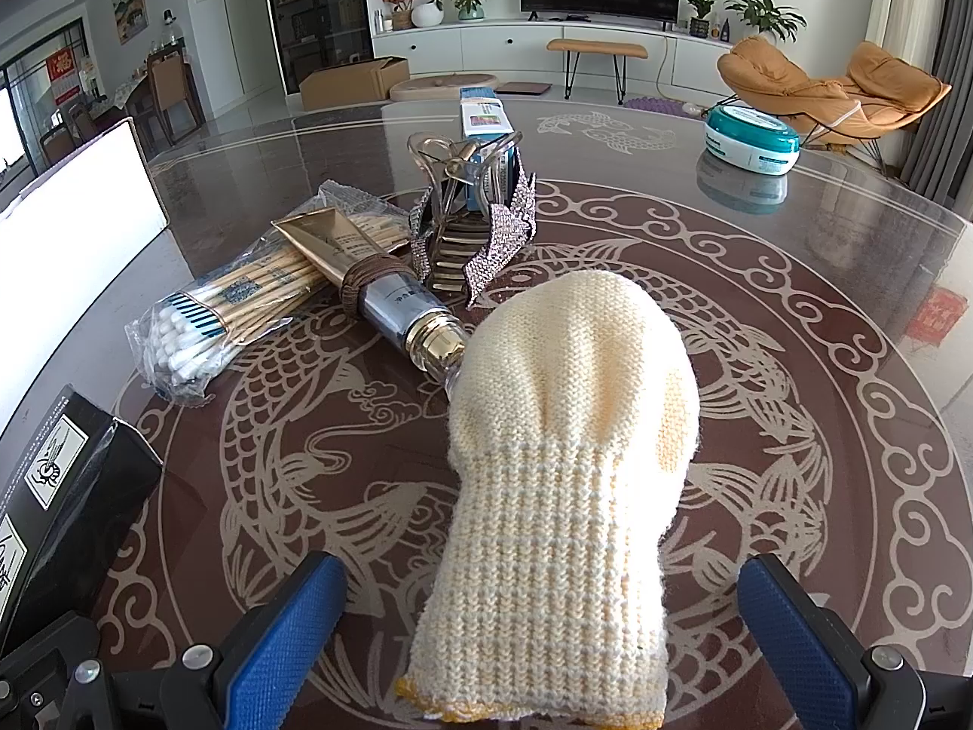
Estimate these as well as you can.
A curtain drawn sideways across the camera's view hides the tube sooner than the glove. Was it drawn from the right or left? left
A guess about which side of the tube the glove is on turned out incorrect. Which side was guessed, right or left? left
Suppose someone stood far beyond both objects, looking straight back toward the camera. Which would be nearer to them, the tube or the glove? the tube
